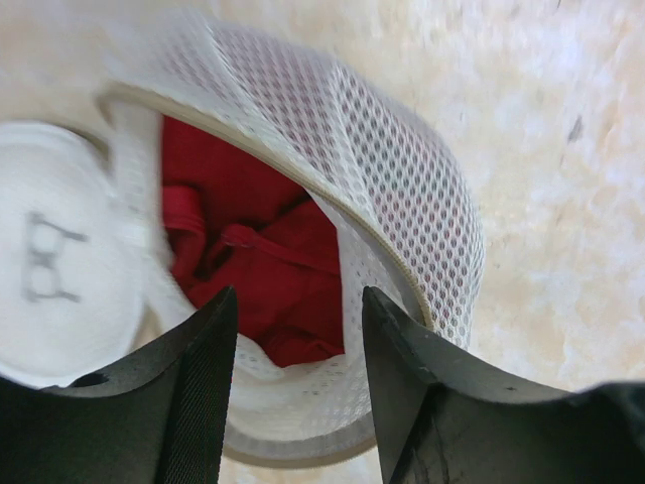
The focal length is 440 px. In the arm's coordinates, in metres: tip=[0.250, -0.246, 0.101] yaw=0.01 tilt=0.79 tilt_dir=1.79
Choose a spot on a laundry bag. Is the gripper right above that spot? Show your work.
Laundry bag: at (72, 234)
Spot straight below the gripper: (330, 266)
Error right in the picture ~ -0.156 m
Error up in the picture ~ 0.013 m
Picture right, in the arm's axes = (cos(yaw), sin(yaw)) = (cos(0.01), sin(0.01)) = (1.000, 0.010)
Picture up, in the arm's axes = (-sin(yaw), cos(yaw)) = (-0.010, 1.000)
Move = error right * picture right + error up * picture up = -0.156 * (1.000, 0.010) + 0.013 * (-0.010, 1.000) = (-0.156, 0.011) m
Target = tip + move = (0.250, -0.246) + (-0.156, 0.011) = (0.094, -0.235) m
Length of the move = sqrt((-0.156)**2 + 0.011**2) = 0.156 m
Lined up (within 0.02 m)? 0.156 >= 0.02, so no
